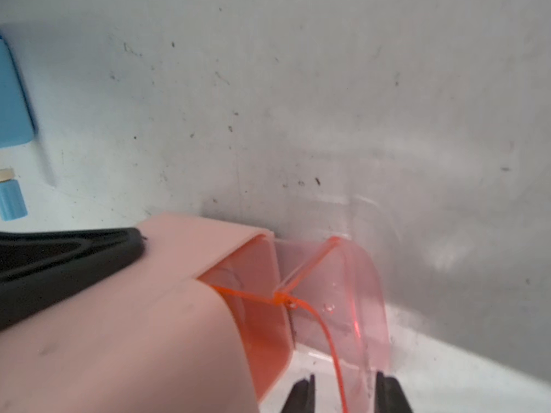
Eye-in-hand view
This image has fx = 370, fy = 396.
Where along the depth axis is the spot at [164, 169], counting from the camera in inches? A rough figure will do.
6 in

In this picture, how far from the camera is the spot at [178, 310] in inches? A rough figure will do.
4 in

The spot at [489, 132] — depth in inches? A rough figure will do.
3 in

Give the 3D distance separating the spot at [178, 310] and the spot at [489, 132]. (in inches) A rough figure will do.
3 in

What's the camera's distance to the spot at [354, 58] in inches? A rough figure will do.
4 in

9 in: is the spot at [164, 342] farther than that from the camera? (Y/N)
N

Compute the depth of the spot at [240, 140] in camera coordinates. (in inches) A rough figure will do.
5 in

